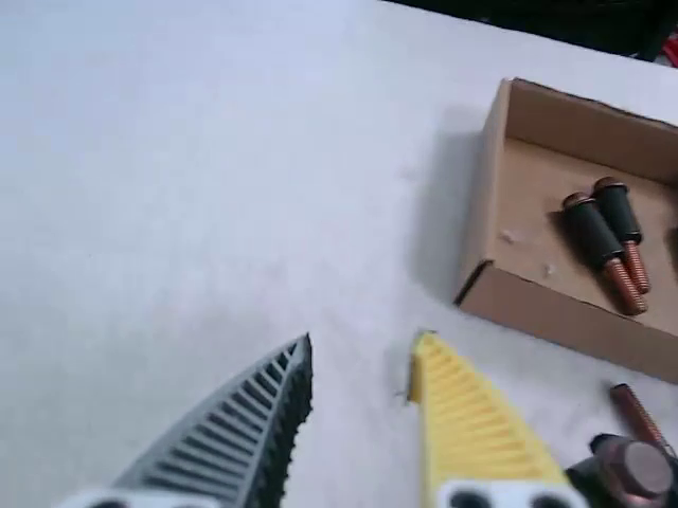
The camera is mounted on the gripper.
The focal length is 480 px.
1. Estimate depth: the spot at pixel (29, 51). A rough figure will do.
roughly 35 cm
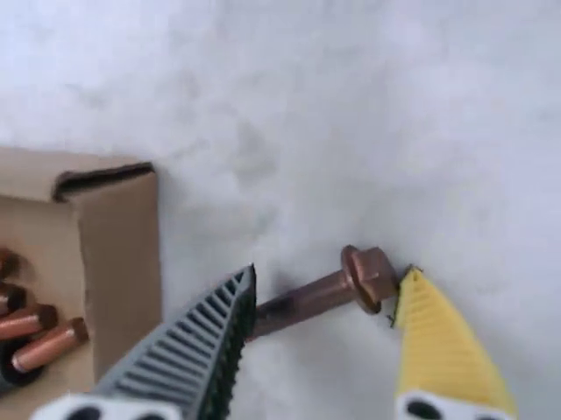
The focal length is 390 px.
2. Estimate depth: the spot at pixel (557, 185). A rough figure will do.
roughly 12 cm
